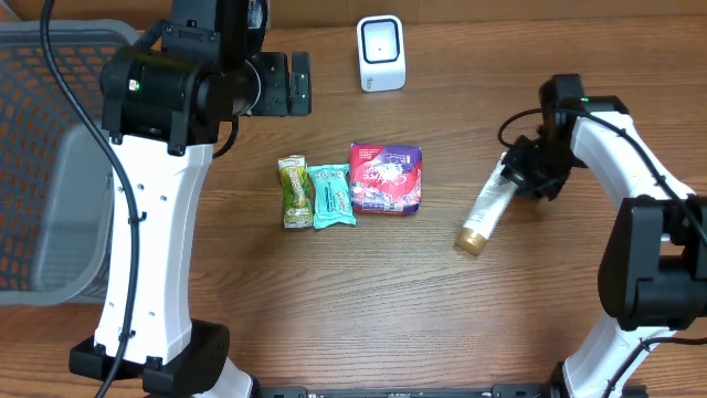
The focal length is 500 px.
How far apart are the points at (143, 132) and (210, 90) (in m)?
0.057
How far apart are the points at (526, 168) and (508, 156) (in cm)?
3.4
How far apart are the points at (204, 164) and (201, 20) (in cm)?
11.4
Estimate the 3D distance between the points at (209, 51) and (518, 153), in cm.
55.9
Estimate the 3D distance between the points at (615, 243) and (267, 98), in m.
0.382
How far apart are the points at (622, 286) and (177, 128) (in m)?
0.426
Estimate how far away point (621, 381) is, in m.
0.611
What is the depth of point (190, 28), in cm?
40.4
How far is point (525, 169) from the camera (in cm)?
79.6
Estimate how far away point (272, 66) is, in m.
0.526
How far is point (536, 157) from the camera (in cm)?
76.5
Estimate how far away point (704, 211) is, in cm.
46.3
